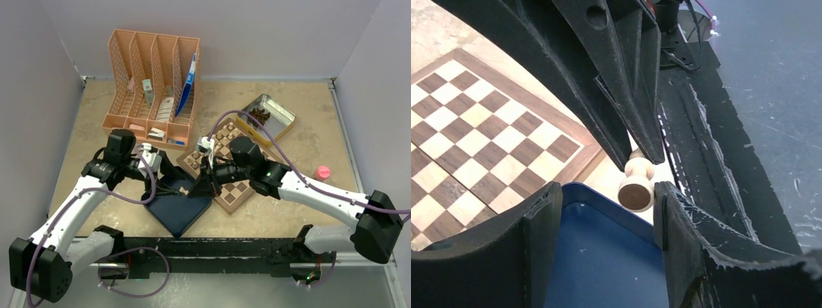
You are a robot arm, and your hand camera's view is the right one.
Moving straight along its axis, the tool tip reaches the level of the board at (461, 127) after 7.4 inches.
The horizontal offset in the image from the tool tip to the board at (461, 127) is 7.8 inches to the left.
